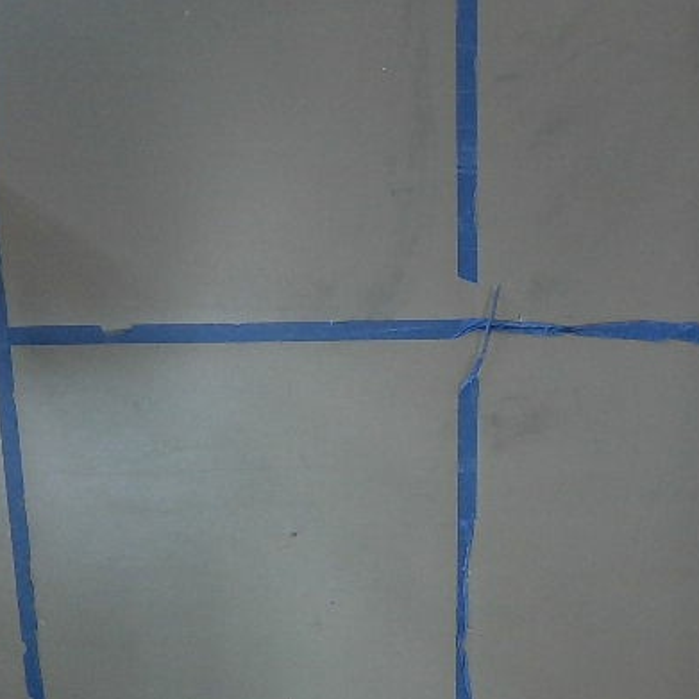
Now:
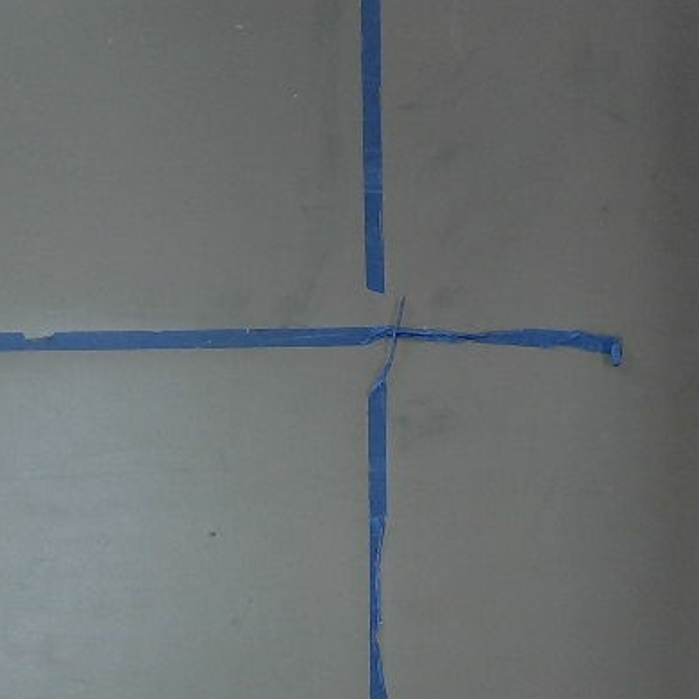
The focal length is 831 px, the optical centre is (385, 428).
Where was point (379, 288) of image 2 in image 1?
[472, 277]
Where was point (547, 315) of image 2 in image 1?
[657, 305]
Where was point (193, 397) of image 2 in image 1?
[274, 393]
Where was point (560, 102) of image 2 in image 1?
[677, 68]
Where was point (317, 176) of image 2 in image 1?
[406, 155]
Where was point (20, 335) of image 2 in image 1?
[98, 327]
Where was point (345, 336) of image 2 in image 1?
[435, 329]
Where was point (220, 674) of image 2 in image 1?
[301, 677]
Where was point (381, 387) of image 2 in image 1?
[472, 383]
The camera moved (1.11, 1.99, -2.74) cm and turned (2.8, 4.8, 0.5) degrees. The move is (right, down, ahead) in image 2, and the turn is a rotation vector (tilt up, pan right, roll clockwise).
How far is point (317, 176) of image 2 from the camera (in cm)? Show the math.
In image 1: (406, 155)
Lens distortion: small
Without the rotation = (406, 155) rotated by (-2.8, -4.8, -0.5) degrees = (334, 199)
Parallax in y = 199 - 176 = 23 px
Pixels from centre = 199 - 428 = -229 px
Depth = (focal length * move down - pixels from centre * move ahead) / parallax = (831 * 1.99 - (-229) * (-2.74)) / 23 = (1653.69 - 627.46) / 23 = 1026.23 / 23 = 44.6 cm
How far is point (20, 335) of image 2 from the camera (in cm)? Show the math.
In image 1: (98, 327)
Lens distortion: small
Without the rotation = (98, 327) rotated by (-2.8, -4.8, -0.5) degrees = (18, 368)
Parallax in y = 368 - 335 = 33 px
Pixels from centre = 368 - 428 = -60 px
Depth = (focal length * move down - pixels from centre * move ahead) / parallax = (831 * 1.99 - (-60) * (-2.74)) / 33 = (1653.69 - 164.4) / 33 = 1489.29 / 33 = 45.1 cm
